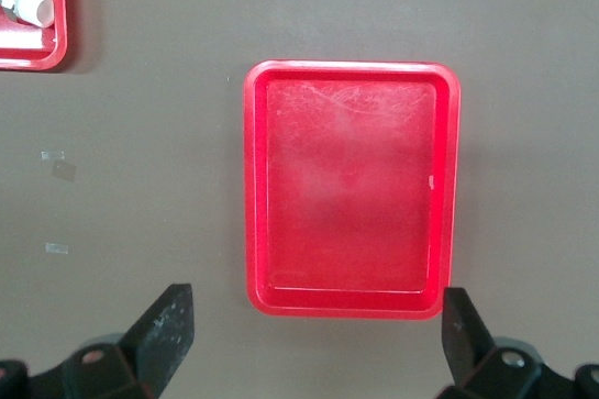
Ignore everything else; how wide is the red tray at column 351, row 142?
10.5 inches
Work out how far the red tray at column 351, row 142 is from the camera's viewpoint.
22.0 inches
